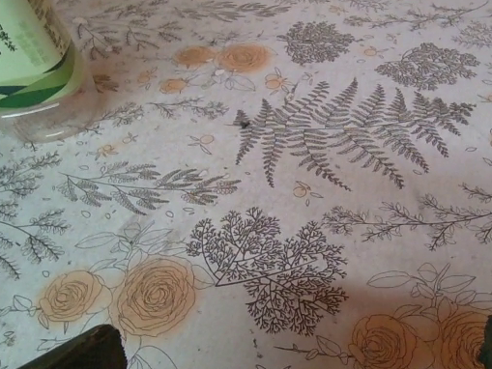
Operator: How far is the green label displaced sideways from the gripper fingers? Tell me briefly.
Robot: 14.3 cm to the left, approximately.
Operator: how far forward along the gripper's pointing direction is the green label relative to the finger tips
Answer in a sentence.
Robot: The green label is 14.4 cm ahead.
